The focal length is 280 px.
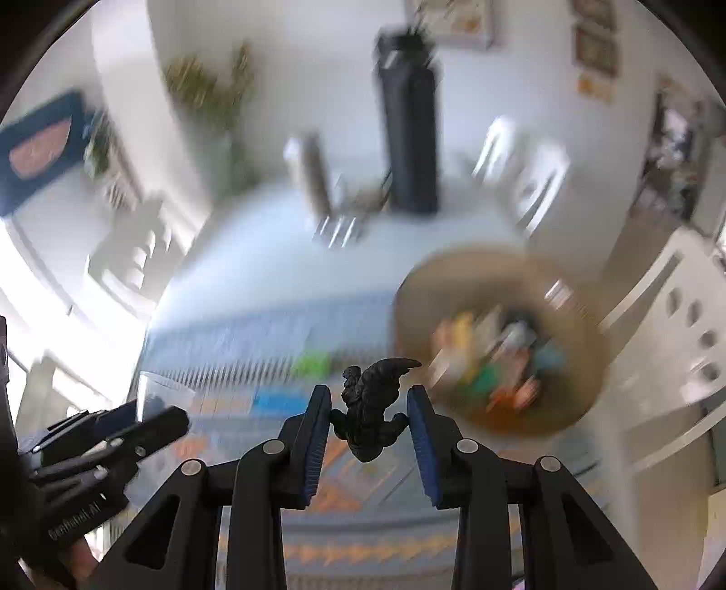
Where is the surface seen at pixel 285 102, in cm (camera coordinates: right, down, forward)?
(-24.6, -66.5, 63.6)

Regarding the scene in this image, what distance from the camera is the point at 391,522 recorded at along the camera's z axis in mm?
227

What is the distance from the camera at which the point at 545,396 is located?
0.27 m

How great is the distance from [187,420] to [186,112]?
2.836 feet

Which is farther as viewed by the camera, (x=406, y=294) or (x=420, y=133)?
(x=420, y=133)

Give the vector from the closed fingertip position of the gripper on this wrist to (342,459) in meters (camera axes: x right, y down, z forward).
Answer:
(-0.026, 0.113, 0.147)

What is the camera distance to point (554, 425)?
0.662 ft

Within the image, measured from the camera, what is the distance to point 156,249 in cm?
61.0

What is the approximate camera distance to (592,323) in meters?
0.26

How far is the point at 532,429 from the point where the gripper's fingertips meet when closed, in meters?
0.19

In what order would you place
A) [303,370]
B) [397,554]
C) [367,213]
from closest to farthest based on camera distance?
[397,554] → [303,370] → [367,213]

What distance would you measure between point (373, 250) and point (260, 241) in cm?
26.0

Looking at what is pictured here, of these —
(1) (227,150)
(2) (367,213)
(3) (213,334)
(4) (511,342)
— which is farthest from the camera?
(1) (227,150)

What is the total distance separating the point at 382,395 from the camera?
0.12 metres

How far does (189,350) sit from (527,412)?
487 millimetres

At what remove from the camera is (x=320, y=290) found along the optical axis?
44.1 centimetres

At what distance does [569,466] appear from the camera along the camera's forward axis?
0.729 ft

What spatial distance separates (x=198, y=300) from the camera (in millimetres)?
472

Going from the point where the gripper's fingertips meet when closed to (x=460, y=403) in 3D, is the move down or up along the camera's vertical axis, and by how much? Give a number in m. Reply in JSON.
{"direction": "down", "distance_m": 0.052}

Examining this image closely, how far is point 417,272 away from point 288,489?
1.037 ft

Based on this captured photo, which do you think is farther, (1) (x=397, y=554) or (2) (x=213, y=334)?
(2) (x=213, y=334)

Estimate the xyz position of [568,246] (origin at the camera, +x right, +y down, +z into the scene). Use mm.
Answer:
(1008, -369, 1095)

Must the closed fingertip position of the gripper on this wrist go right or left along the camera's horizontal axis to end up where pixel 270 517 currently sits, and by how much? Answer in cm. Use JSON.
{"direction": "left", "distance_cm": 2.3}

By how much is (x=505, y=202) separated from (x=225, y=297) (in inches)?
27.43

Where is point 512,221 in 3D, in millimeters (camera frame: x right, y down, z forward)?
(365, -246, 597)

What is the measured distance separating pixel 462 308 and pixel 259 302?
12.52 inches
